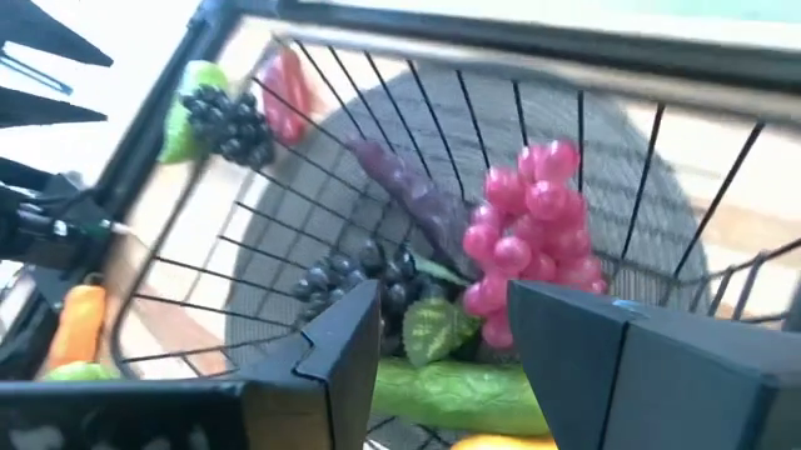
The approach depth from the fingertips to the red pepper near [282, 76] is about 34.3 centimetres.
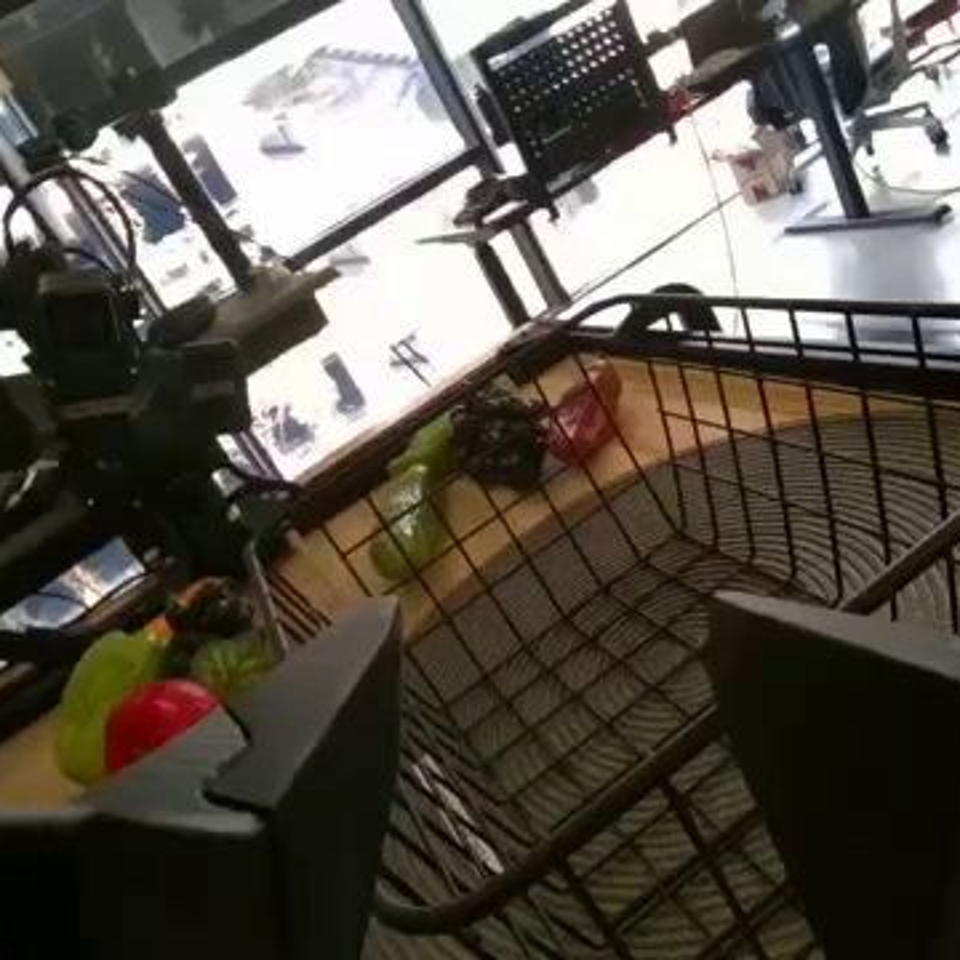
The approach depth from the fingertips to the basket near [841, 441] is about 34.4 centimetres.
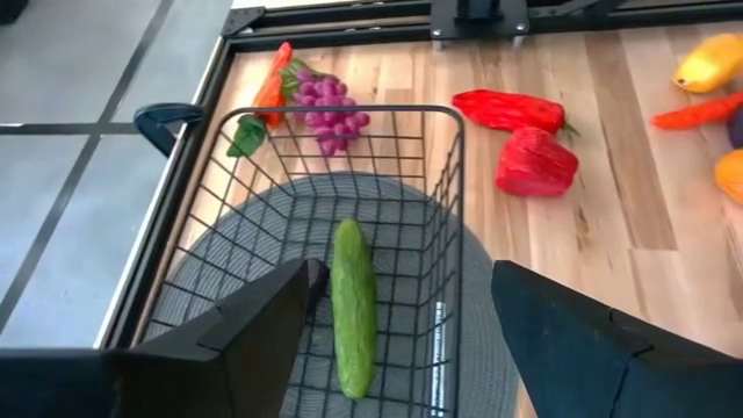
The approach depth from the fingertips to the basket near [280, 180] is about 34.1 centimetres.
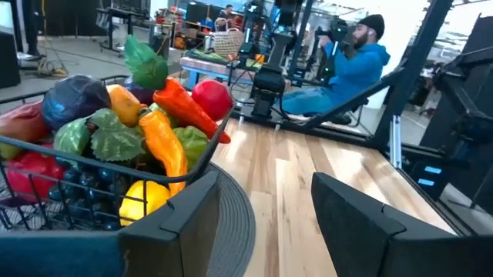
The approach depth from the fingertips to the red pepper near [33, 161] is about 11.1 centimetres.
